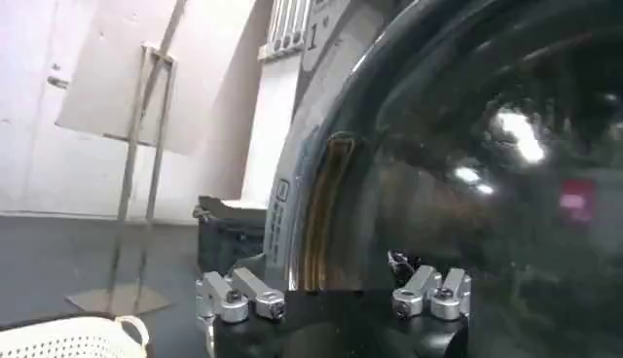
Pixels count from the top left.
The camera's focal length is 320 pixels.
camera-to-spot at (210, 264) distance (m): 1.54
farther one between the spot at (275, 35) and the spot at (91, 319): spot at (275, 35)
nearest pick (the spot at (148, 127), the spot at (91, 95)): spot at (91, 95)
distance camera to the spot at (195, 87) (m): 1.48
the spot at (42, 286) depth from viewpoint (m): 1.25
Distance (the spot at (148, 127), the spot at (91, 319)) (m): 0.91
